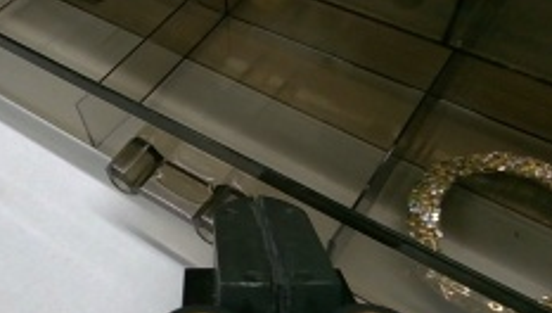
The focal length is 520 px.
If I'm looking through this camera, how far away is point (318, 141)? Answer in cm. No need to be exact. -> 15 centimeters.
Find the distance between point (394, 176) and the camera. Answer in cm. No need to be exact. -> 14 centimeters.
what is distance of point (520, 219) to the camera
Answer in cm. No need to be exact. -> 13 centimeters.
